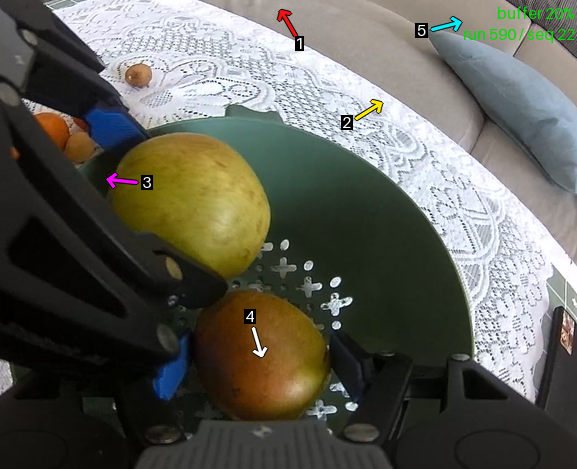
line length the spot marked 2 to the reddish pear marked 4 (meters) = 0.393
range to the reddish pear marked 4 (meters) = 0.112
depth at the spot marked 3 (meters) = 0.143
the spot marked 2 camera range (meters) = 0.413
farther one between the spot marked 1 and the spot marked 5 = spot marked 5
